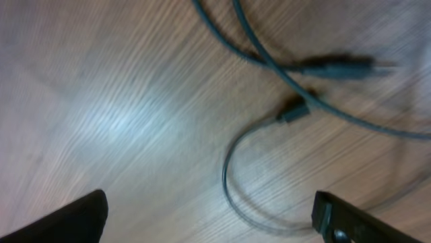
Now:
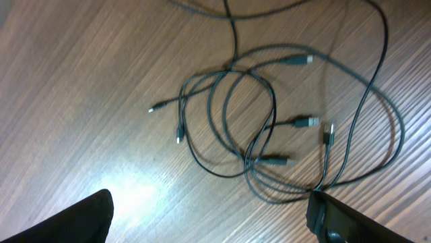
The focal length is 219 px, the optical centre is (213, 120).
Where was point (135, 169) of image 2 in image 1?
[53, 94]
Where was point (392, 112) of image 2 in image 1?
out of view
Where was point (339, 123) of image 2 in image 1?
out of view
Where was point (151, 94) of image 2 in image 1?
out of view
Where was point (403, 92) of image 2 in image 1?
out of view
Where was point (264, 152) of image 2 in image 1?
[313, 49]
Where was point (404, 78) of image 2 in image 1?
out of view
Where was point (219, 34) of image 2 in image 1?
out of view
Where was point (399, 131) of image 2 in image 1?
out of view
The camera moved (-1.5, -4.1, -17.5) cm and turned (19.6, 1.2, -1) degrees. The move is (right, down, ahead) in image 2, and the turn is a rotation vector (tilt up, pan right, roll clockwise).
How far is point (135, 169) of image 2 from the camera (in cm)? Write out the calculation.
Match in image 1: (53, 94)
Lens distortion: small
Without the rotation = (53, 94) rotated by (-19.6, -1.2, 1) degrees = (43, 167)
Parallax in x = 43 - 135 = -92 px
Pixels from centre = 43 - 213 = -170 px
Depth = (focal length * move right - pixels from centre * move ahead) / parallax = (219 * (-1.5) - (-170) * (-17.5)) / (-92) = (-328.5 - 2975) / (-92) = -3303.5 / (-92) = 35.9 cm
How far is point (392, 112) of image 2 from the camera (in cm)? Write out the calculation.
Match in image 1: out of view, so can't triangulate
Estimated depth ~ 28.0 cm
